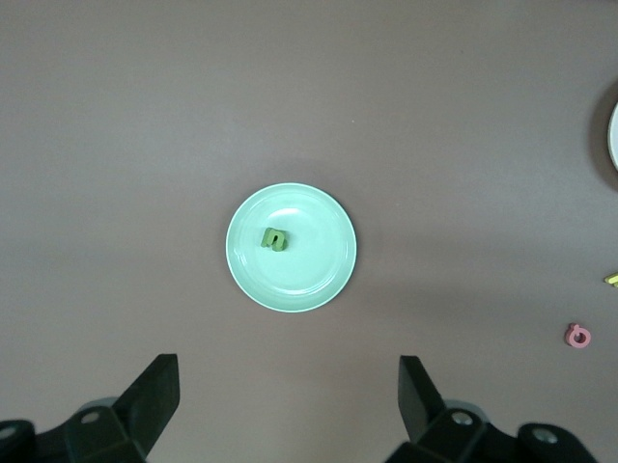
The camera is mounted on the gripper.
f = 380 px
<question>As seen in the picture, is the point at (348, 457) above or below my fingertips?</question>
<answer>Below</answer>
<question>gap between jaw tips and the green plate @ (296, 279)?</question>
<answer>Approx. 17.1 inches</answer>
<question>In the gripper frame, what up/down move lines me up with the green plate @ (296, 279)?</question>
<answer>1.8 inches down</answer>
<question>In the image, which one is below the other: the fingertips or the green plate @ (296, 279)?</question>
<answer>The fingertips</answer>
